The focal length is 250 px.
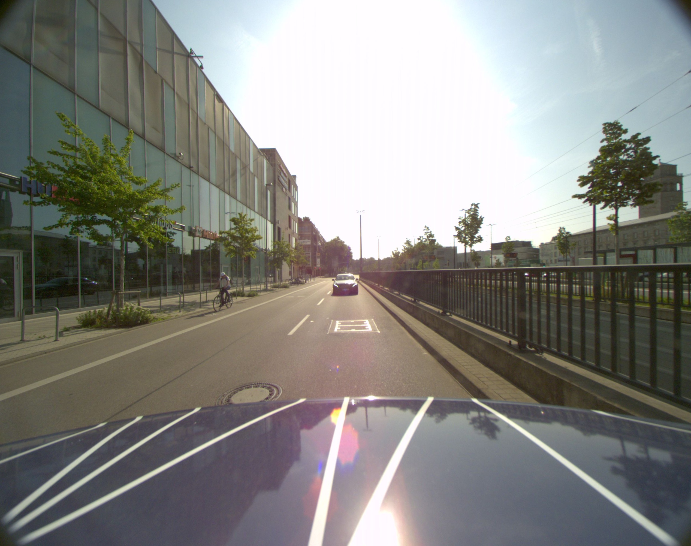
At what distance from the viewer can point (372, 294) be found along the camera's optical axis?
16099 millimetres

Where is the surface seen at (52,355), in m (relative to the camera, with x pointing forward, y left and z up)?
(5.67, 6.63, -1.88)

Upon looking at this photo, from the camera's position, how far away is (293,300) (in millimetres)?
15735

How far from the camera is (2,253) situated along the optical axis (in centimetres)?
822

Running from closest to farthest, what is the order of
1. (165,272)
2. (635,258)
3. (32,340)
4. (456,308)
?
1. (456,308)
2. (32,340)
3. (165,272)
4. (635,258)

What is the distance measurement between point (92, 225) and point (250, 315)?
567 centimetres

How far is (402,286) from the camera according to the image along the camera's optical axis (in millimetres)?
9678

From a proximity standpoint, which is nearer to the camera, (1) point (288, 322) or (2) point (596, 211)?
(1) point (288, 322)

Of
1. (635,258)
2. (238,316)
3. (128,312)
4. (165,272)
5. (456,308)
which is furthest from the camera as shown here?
(635,258)

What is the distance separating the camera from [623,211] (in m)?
8.26

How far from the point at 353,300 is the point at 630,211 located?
1154cm

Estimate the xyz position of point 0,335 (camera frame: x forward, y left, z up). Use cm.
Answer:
(719, 991, -181)

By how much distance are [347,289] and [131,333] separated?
11.6m

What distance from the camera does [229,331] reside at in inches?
297

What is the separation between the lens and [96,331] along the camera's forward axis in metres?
7.83

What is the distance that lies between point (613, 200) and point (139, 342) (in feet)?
49.8

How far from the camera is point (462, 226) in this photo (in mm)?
18261

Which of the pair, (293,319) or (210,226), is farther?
(210,226)

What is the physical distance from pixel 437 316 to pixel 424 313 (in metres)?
0.45

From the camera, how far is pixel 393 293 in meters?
12.1

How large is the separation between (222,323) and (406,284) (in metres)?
6.80

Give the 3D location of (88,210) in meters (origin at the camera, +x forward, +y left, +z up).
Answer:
(7.67, 7.86, 1.91)
